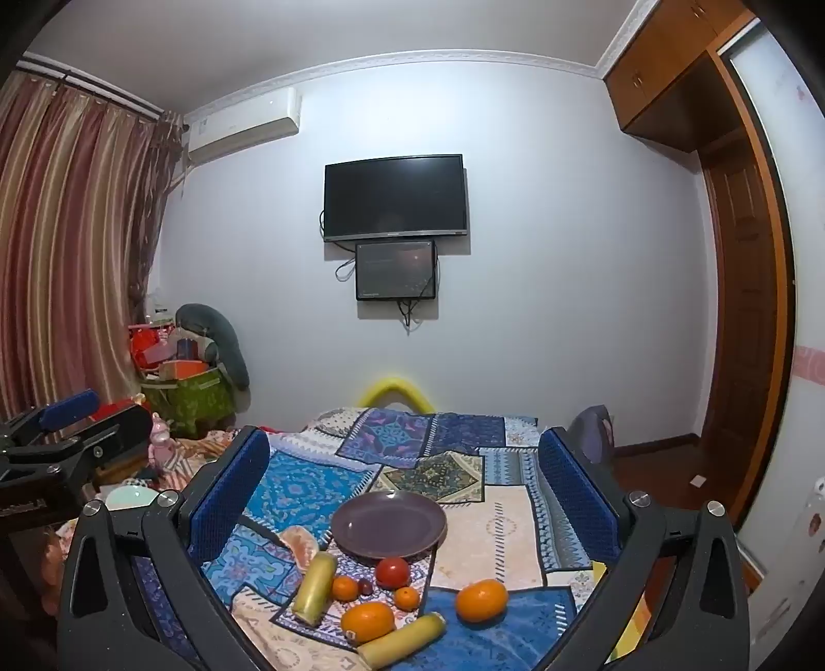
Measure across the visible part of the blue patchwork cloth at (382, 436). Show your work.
Real span ~ 19.5 cm
Edges: (351, 431), (423, 444)
Span in the image = sqrt((423 - 351)**2 + (444 - 431)**2) = 73 px
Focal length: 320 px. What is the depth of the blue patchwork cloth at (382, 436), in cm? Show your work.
Depth = focal length * real span / span in the image = 320 * 19.5 / 73 = 85.5 cm
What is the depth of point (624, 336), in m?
1.470
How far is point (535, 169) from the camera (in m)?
1.419
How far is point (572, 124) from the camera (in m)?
1.340
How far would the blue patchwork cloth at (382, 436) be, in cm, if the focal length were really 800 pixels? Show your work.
Depth = focal length * real span / span in the image = 800 * 19.5 / 73 = 213.7 cm
